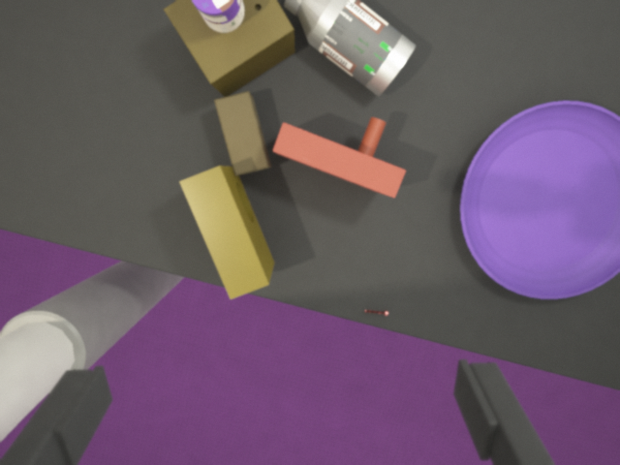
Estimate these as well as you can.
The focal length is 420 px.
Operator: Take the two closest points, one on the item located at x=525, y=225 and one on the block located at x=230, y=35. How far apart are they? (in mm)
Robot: 202
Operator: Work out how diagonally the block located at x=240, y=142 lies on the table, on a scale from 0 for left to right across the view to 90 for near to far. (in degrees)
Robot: 76
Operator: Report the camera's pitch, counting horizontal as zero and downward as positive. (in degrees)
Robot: 81
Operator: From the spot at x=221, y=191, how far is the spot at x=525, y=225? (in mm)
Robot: 313
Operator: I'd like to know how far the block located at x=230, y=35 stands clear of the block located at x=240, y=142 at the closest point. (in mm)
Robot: 6
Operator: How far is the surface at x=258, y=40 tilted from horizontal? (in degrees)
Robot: 0
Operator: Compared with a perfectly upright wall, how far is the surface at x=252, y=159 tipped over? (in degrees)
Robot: 90
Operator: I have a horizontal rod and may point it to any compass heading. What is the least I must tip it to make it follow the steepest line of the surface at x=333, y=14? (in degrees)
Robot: 5
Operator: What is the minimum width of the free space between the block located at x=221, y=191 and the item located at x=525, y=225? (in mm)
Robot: 193
